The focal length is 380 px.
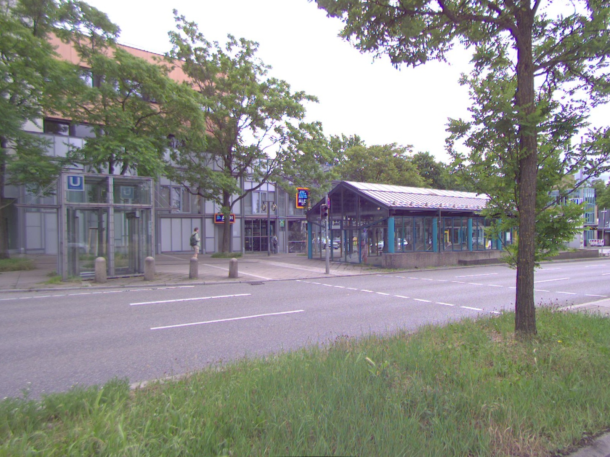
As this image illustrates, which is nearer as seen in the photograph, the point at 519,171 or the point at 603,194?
the point at 519,171

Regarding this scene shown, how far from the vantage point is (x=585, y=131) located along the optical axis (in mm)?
4686

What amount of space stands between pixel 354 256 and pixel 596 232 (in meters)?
62.5

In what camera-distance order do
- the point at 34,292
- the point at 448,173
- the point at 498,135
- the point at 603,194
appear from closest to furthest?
the point at 498,135 → the point at 448,173 → the point at 34,292 → the point at 603,194

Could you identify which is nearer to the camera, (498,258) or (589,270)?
(498,258)

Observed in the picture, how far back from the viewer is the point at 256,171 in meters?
28.0

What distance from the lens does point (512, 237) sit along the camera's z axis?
15.0 feet

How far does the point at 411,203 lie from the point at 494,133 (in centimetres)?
1599

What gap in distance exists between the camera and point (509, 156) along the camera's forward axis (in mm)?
4183

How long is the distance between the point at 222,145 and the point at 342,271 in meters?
14.0

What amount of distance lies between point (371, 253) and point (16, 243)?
75.1 ft

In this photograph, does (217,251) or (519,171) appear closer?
(519,171)

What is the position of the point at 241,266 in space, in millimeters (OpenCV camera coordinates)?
(-2969, 1706, 17866)

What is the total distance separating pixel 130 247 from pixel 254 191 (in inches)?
724

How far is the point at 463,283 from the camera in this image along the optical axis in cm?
1157

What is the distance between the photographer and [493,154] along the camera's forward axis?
5.08 metres

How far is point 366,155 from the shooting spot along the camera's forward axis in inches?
1340

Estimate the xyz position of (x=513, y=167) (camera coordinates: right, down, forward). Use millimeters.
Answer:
(2452, -692, 4322)

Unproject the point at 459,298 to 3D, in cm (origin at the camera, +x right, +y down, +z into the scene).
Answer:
(358, 157, 853)

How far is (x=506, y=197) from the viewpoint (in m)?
4.81

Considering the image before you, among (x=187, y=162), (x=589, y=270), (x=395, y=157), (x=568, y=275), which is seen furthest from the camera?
(x=395, y=157)

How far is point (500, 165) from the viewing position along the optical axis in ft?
15.4

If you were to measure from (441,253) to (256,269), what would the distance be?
1068 centimetres
